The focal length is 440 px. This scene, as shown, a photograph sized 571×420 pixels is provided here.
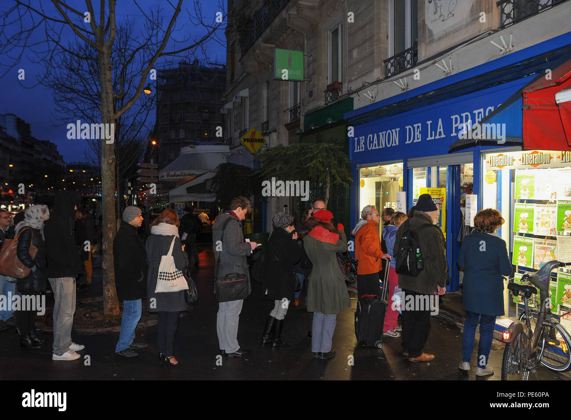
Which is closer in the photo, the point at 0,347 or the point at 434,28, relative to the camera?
the point at 0,347

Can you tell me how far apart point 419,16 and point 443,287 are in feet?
21.4

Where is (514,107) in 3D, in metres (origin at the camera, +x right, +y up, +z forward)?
(3.22, 1.43, 6.21)

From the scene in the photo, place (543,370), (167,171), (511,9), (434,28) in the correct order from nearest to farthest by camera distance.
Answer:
(543,370)
(511,9)
(434,28)
(167,171)

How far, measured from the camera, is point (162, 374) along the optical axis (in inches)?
200

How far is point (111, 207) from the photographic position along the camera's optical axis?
8195 mm

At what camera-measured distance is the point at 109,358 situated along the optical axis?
565 centimetres

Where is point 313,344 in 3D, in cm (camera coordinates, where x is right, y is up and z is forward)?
(36, -172, 563)

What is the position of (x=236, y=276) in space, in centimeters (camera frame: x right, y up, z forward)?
(-61, -84, 558)

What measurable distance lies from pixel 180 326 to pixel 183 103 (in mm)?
62717

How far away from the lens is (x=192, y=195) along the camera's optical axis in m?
21.5

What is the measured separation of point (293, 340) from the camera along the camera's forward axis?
21.2ft

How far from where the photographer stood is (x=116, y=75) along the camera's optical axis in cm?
1494

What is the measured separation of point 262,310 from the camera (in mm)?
8414

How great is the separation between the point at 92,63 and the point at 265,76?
26.2ft

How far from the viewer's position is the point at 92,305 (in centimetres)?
868

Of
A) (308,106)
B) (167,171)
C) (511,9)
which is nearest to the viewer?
(511,9)

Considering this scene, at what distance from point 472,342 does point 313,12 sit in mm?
12598

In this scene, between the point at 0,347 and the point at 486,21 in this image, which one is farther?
the point at 486,21

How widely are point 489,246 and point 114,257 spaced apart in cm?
448

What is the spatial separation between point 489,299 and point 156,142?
2295 centimetres

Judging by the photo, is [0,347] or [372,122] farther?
[372,122]

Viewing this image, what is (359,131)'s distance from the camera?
40.1 feet
